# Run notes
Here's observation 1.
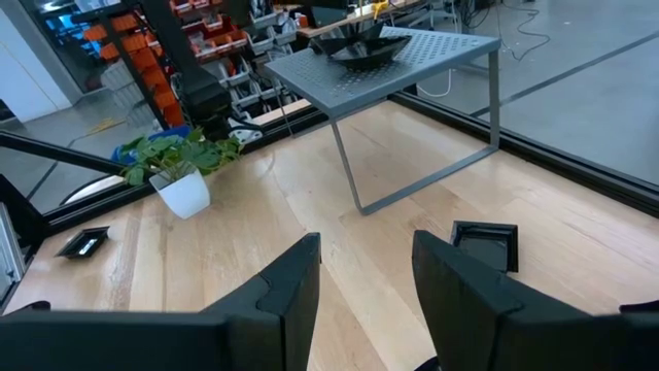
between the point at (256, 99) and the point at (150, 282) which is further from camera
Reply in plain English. The point at (256, 99) is deeper.
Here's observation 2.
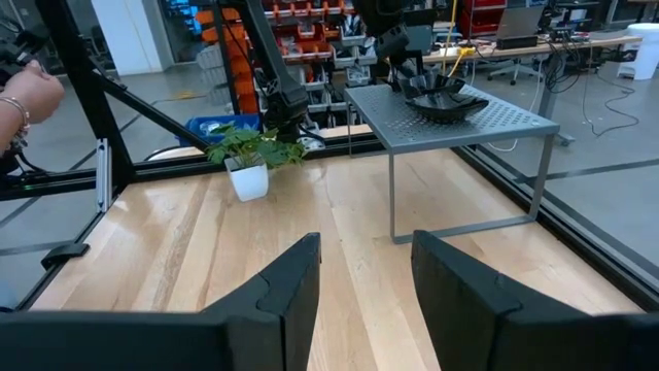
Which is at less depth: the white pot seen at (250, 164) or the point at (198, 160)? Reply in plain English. The white pot seen at (250, 164) is the nearer one.
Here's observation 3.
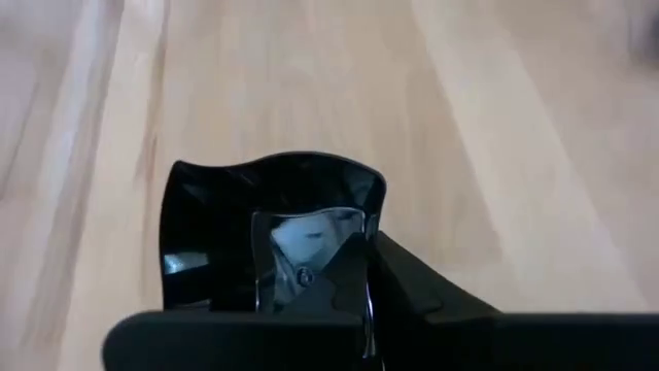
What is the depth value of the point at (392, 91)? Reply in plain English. I'd estimate 0.206 m.
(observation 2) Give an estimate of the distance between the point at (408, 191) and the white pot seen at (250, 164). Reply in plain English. Estimated: 0.292 m.
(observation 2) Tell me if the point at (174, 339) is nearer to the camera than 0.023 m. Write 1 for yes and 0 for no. 0
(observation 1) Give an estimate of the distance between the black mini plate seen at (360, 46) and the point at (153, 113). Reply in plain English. Estimated: 2.409 m.
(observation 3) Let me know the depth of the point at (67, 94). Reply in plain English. I'd estimate 0.269 m.
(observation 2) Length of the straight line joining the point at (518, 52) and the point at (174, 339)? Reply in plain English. About 2.756 m, straight-line.
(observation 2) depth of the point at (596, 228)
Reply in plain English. Looks like 1.755 m.
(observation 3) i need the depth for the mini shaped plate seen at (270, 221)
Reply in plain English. Looks like 0.120 m.
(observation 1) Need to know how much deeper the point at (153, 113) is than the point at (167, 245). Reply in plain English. Around 1.912 m, I think.
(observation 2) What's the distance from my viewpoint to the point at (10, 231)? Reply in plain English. Depth: 0.600 m.
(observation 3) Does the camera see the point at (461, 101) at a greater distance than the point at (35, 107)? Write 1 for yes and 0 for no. 0
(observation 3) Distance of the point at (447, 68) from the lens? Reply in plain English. Depth: 0.205 m.
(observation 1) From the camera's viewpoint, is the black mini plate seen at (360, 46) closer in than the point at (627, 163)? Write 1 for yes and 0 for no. 1
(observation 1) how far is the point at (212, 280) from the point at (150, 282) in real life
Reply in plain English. It comes to 0.094 m.
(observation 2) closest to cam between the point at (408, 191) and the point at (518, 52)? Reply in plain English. The nearer one is the point at (408, 191).
